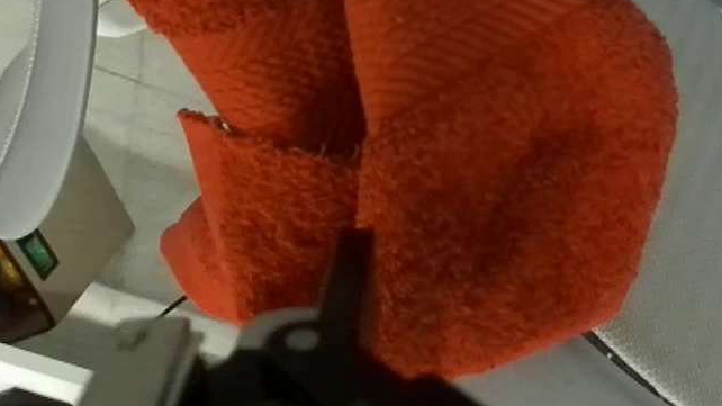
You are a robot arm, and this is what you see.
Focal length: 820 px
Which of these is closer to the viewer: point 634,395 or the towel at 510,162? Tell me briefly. Between point 634,395 and the towel at 510,162, the lens is nearest to the towel at 510,162.
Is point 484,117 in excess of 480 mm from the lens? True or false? false
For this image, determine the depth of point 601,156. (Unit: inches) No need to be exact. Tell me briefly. In this image, the depth of point 601,156 is roughly 9 in.
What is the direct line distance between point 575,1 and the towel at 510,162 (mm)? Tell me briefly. A string stretched from point 575,1 to the towel at 510,162 would measure 51 mm.
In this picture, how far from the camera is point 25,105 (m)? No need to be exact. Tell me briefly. The range from the camera to point 25,105 is 0.41 m.
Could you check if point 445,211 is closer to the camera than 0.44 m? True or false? true
